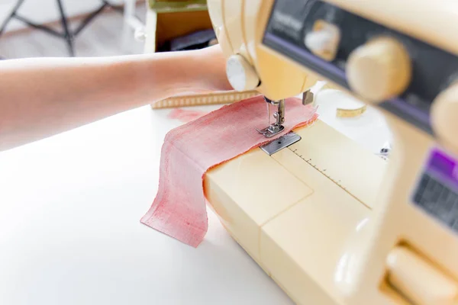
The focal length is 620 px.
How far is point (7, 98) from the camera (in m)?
0.622
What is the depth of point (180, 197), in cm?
66.9
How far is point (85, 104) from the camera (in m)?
0.671
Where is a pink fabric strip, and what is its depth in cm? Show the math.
Position in the image: (205, 155)
Edges: (147, 224), (286, 99)
Apparent size = √((286 − 147)² + (224 − 99)²) = 187 px
Actual size ≈ 20.0 cm
Depth = focal length × actual size ÷ apparent size = 620 × 20.0 ÷ 187 = 66.3 cm
